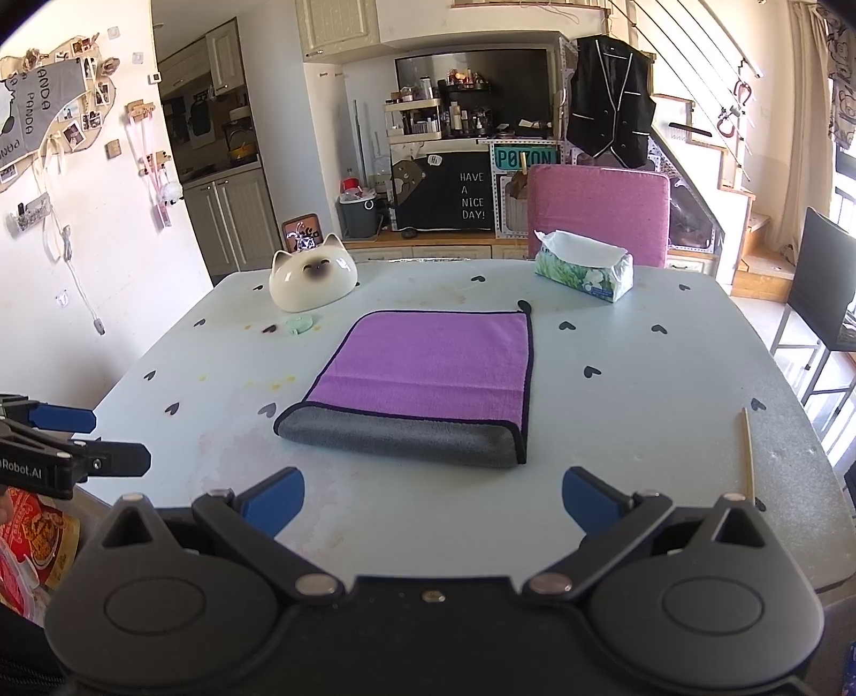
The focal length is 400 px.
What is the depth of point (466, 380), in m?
0.511
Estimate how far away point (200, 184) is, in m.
2.256
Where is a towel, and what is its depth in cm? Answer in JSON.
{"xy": [428, 370], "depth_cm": 53.4}
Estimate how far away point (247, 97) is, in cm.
191.2
